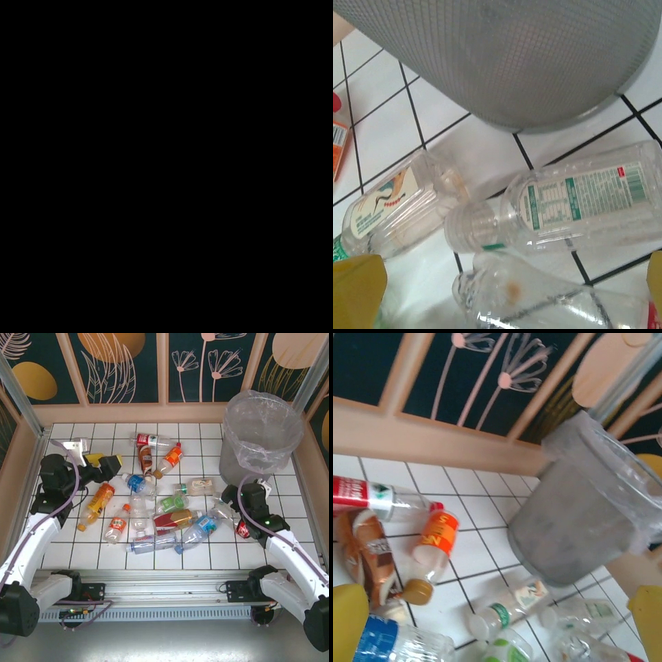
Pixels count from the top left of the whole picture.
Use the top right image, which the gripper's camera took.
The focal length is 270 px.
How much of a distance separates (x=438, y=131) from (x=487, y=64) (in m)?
0.163

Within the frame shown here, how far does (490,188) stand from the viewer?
259 millimetres

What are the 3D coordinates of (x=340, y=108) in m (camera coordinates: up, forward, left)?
(0.078, 0.383, 0.217)

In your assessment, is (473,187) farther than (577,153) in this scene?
Yes

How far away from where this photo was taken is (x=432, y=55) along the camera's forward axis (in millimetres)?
163

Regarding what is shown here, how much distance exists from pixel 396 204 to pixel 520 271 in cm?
11.6

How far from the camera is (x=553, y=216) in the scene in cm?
16.7

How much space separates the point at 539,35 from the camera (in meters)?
0.142

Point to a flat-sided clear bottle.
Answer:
(585, 198)

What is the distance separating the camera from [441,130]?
0.310 m

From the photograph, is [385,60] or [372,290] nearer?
[372,290]

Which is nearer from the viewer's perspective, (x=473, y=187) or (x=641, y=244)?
(x=641, y=244)

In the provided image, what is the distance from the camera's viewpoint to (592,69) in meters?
0.180

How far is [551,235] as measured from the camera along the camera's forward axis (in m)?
0.168

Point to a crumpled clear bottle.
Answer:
(544, 294)

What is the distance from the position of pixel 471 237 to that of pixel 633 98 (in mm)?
176

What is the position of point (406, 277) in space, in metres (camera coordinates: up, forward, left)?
(-0.112, 0.269, 0.090)

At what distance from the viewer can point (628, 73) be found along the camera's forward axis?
0.209 metres

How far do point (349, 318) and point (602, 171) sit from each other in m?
0.138
